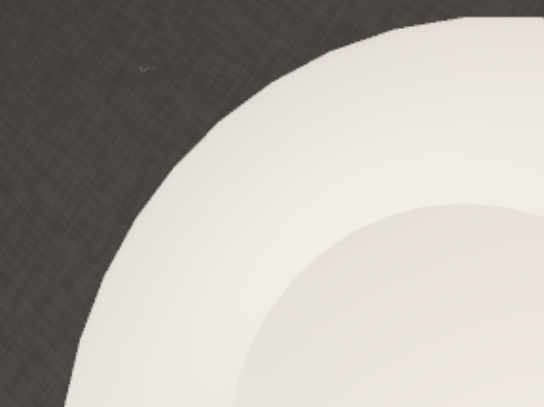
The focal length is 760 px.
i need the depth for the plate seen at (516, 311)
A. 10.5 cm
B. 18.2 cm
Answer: B
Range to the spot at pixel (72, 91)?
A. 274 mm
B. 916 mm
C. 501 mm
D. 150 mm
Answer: A
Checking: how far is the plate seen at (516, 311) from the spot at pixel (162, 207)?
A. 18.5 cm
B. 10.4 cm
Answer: B
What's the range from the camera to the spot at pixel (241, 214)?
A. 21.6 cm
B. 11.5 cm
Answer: A
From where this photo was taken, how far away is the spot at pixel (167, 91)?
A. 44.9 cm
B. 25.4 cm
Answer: B
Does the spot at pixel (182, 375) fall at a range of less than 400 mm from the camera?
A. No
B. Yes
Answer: B
